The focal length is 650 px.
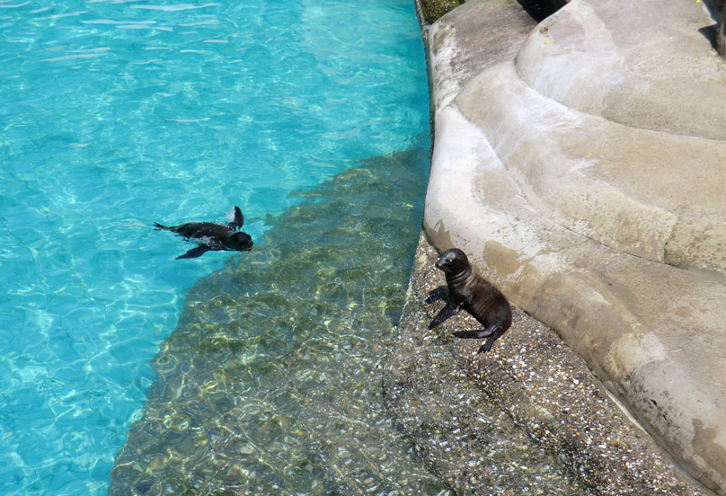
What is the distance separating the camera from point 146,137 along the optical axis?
30.6ft

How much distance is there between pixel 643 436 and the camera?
4086 mm

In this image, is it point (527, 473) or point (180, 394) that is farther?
point (180, 394)

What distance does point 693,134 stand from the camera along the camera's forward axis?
551 centimetres

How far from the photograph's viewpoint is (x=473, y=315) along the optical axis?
5.08 metres

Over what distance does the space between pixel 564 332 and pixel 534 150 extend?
6.20 feet

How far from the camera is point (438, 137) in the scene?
7079mm

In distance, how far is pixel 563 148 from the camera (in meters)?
5.78

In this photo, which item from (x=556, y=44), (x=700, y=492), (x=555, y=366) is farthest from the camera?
(x=556, y=44)

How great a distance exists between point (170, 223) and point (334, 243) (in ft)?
6.83

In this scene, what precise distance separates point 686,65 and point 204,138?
6260 millimetres

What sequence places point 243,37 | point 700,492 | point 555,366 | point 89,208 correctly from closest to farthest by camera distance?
point 700,492, point 555,366, point 89,208, point 243,37

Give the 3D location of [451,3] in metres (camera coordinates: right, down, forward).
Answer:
(1.48, -4.11, 10.98)

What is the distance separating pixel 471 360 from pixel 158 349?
3135mm

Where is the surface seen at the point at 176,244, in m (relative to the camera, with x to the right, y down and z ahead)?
(-2.20, -0.04, 7.68)

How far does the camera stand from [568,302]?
479 cm

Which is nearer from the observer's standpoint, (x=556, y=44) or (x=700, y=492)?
(x=700, y=492)

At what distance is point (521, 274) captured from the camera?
5.16 m

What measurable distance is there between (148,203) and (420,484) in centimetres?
538

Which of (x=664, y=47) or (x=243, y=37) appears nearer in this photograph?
(x=664, y=47)

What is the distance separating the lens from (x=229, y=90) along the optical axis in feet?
34.6

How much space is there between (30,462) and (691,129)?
242 inches

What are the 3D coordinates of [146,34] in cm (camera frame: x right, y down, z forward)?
(-395, -390, 1186)
